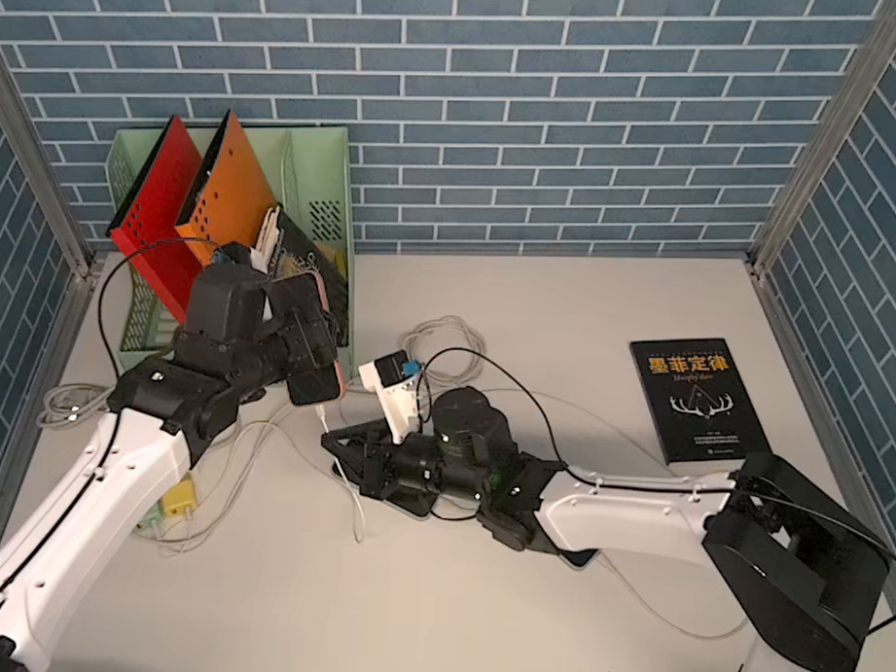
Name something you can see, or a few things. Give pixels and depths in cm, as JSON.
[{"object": "black book with deer", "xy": [702, 374], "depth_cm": 106.2}]
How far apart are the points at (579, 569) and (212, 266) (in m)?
0.591
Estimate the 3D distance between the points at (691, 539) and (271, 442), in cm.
61.5
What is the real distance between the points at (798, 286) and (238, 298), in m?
1.001
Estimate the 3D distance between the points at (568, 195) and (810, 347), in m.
0.462
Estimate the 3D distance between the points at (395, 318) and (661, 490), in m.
0.629
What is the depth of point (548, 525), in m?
0.639
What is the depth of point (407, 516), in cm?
93.5
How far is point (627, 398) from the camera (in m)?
1.062
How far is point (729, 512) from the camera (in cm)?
51.0
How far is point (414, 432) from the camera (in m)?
0.774
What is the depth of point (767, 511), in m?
0.536
